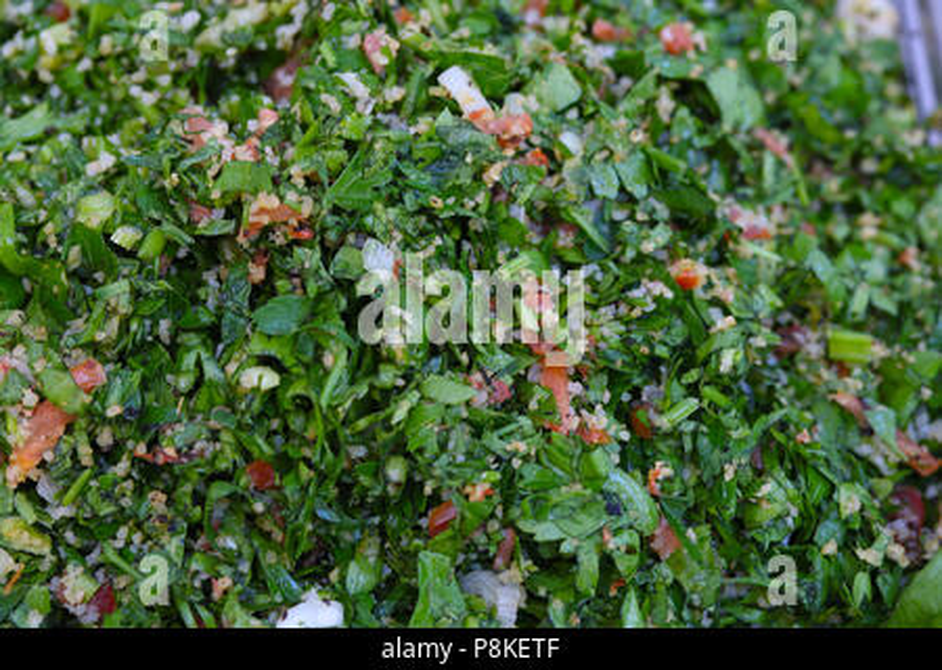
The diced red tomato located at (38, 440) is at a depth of 21.6 centimetres.
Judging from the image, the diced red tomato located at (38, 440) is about 1.4 centimetres long.
